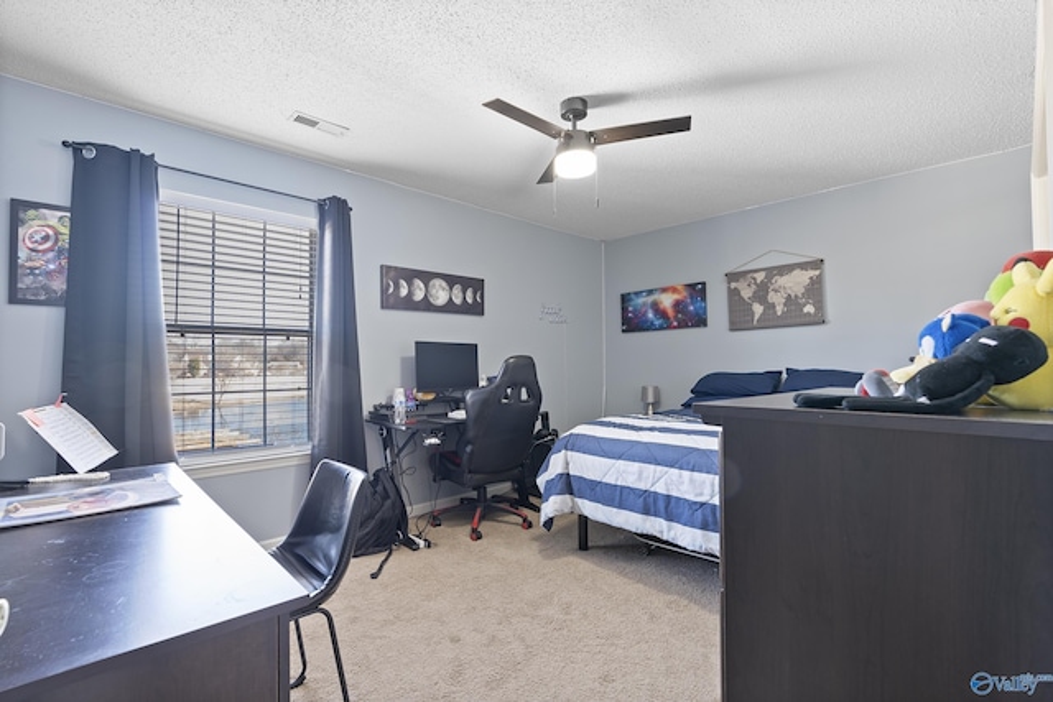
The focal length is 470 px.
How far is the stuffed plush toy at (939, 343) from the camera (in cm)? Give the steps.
Opposite edges: (892, 380), (977, 314)
Actual size: about 16.3 cm
Size in pixels = sqrt((977 - 892)^2 + (380 - 314)^2) = 108 px
Distance from the camera = focal length * actual size / size in pixels = 470 * 16.3 / 108 = 70.9 cm
